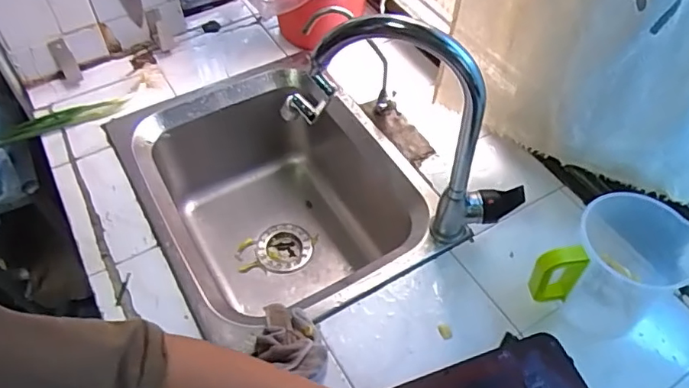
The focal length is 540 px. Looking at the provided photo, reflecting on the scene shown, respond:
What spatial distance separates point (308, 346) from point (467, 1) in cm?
49.5

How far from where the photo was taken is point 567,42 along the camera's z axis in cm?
67.0

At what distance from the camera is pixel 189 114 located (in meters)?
0.927

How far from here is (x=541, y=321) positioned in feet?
2.332

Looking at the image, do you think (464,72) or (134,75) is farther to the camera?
(134,75)

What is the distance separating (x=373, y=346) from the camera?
688 millimetres

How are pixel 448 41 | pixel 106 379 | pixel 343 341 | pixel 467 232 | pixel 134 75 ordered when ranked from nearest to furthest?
pixel 106 379, pixel 448 41, pixel 343 341, pixel 467 232, pixel 134 75

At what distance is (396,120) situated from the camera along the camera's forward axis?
90.6cm

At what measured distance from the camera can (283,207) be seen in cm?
105.9

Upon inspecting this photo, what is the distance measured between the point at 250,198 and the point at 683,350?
747 mm

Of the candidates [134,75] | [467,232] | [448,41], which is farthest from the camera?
[134,75]

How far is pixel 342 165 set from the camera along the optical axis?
1.072 metres

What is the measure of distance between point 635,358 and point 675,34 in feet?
1.306

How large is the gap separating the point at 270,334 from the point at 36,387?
0.366 meters

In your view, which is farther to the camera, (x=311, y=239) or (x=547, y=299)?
(x=311, y=239)

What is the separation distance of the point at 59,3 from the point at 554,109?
0.796 m

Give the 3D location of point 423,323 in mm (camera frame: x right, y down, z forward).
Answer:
(103, 169, 704)

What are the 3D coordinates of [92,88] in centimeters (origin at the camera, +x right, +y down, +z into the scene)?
(-44.5, -18.7, 95.2)

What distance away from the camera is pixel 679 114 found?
2.017ft

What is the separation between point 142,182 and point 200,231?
8.01 inches

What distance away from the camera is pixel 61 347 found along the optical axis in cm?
33.5

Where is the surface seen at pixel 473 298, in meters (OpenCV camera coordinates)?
(0.175, 0.141, 0.728)
